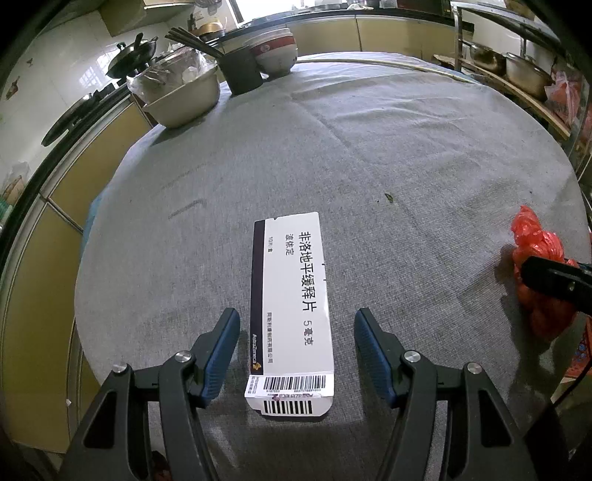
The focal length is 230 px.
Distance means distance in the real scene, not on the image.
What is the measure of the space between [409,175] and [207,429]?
0.24 m

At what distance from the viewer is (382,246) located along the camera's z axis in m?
0.14

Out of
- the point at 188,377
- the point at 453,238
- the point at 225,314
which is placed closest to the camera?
the point at 188,377

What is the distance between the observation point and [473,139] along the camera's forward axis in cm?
17.6

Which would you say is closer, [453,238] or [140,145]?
[453,238]

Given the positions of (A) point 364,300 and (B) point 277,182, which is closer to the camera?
(A) point 364,300

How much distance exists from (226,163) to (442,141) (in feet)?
0.79

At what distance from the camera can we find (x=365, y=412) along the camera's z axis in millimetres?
96

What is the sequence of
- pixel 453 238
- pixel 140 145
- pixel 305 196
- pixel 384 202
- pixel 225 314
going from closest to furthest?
pixel 225 314, pixel 453 238, pixel 384 202, pixel 305 196, pixel 140 145

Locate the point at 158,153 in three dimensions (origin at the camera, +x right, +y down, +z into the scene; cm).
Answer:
(-24.4, -17.8, 32.2)

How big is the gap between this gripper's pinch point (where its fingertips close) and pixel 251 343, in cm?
3.1

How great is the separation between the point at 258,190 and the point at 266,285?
0.10m

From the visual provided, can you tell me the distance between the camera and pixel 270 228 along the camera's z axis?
151 millimetres

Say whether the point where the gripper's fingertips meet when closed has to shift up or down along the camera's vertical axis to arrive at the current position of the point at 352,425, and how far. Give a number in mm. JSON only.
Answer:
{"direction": "down", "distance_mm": 57}

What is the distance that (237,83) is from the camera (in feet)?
1.18

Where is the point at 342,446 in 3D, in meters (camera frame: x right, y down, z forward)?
(0.026, 0.104, 0.088)

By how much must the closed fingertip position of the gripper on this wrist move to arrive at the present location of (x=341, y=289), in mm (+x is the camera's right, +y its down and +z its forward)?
(28, -13, 5)

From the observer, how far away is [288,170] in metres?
0.20

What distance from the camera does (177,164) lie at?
27.1cm

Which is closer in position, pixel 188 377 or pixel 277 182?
pixel 188 377

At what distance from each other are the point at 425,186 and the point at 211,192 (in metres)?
0.20

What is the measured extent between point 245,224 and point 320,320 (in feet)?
0.34

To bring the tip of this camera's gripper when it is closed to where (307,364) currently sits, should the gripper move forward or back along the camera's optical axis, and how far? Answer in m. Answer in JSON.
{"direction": "back", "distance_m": 0.028}

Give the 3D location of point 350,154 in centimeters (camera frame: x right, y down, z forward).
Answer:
(5.2, -9.3, 19.6)

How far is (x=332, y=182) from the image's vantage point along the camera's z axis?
7.13 inches

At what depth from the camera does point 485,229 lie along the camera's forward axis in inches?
4.99

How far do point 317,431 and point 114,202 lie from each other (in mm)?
407
